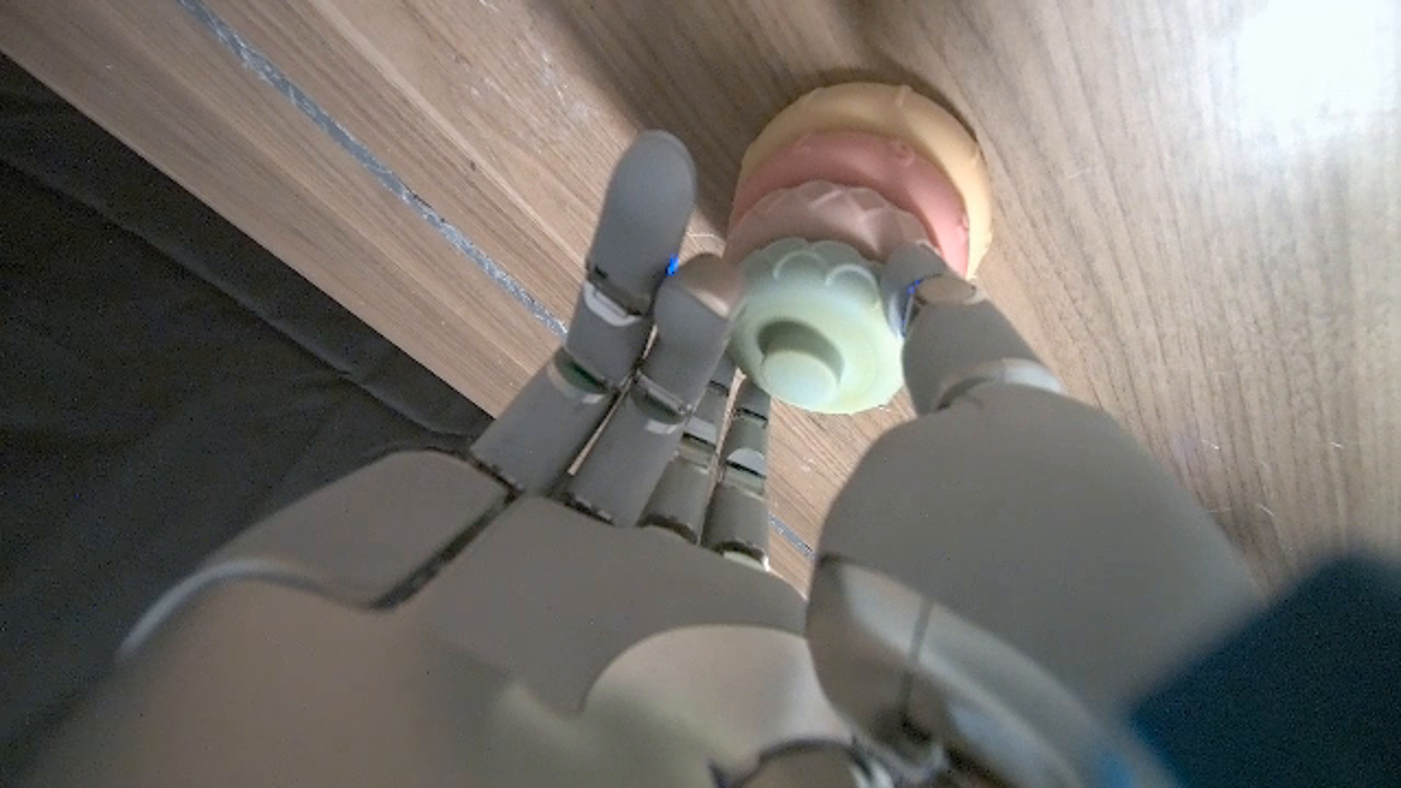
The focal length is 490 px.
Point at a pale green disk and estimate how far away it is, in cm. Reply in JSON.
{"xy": [819, 325], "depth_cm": 13.2}
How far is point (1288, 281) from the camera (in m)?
0.150
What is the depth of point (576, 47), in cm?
18.2
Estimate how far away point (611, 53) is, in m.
0.179
